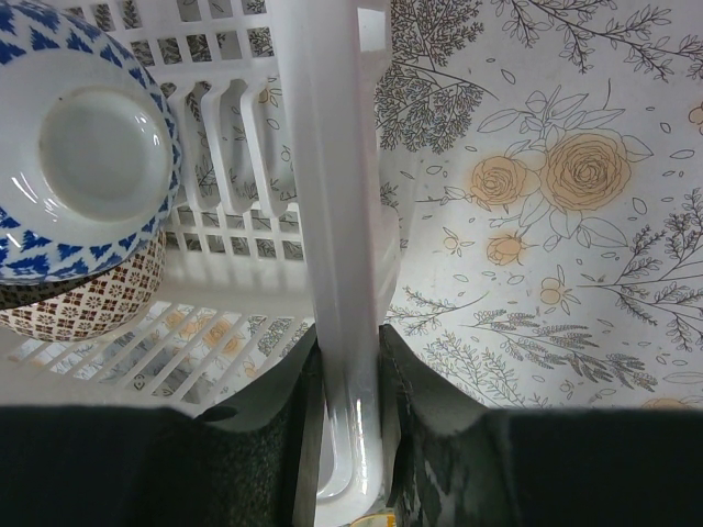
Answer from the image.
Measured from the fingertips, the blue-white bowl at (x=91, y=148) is 0.123 metres away.
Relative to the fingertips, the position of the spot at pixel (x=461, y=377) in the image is lower.
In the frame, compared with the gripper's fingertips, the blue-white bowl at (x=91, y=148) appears higher.
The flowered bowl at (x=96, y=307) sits 0.174 metres from the gripper's fingertips.
